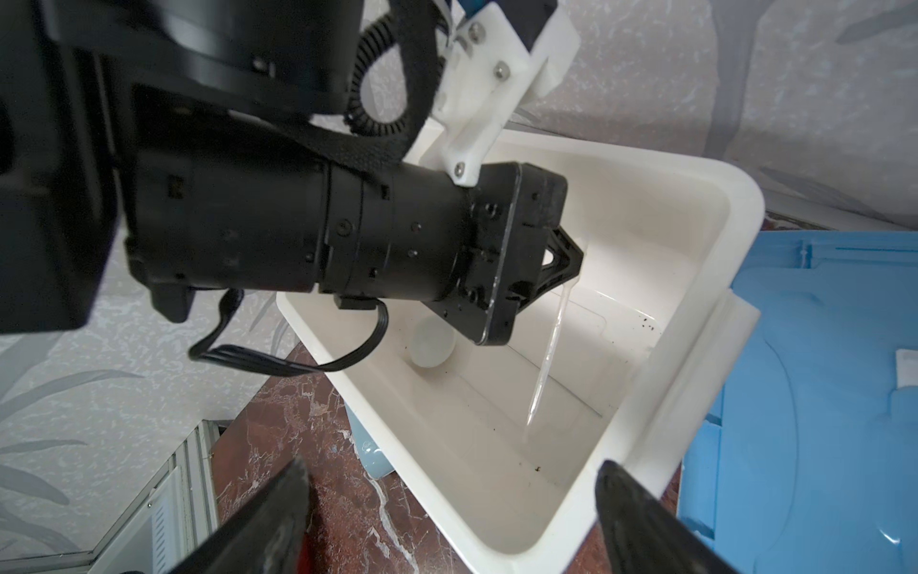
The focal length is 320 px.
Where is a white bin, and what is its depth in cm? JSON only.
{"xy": [667, 214], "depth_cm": 20.9}
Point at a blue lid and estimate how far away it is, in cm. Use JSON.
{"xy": [798, 491], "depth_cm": 22.4}
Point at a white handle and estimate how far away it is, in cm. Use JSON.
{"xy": [651, 463], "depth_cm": 13.6}
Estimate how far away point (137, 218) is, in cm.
8.9
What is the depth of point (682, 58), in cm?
30.5
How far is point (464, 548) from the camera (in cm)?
15.7
